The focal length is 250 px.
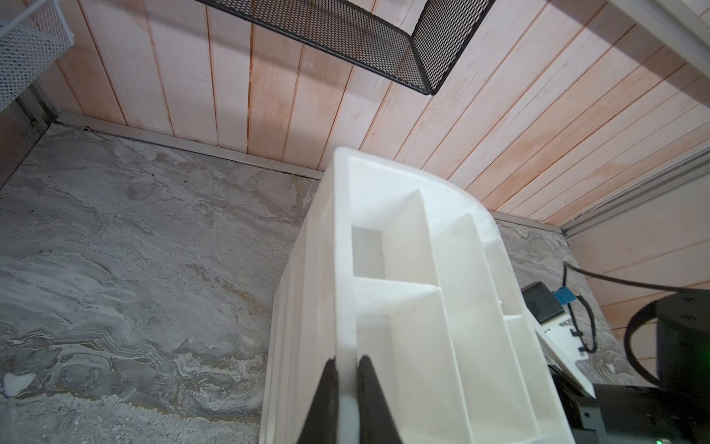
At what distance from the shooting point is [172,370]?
0.884ft

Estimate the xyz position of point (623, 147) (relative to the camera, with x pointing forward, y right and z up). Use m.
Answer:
(0.504, 0.558, 0.152)

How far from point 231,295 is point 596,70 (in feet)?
2.026

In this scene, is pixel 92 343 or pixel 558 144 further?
pixel 558 144

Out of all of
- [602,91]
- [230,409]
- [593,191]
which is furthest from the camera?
[593,191]

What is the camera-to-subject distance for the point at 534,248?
61.2 centimetres

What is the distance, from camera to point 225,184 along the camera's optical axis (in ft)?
1.295

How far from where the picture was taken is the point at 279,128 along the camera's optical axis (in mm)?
425

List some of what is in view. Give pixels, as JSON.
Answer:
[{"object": "white organizer", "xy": [422, 269]}]

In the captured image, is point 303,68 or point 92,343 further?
point 303,68

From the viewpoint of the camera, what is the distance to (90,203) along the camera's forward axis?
316 millimetres

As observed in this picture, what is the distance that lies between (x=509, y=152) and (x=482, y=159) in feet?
0.163

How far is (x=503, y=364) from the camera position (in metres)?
0.165

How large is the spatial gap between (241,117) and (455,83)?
344mm

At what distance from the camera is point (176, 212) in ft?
1.142

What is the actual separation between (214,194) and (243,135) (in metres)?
0.116

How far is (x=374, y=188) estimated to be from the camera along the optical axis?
0.177m

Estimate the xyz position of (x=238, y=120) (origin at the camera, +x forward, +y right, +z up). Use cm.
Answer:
(40.9, -18.1, 16.5)
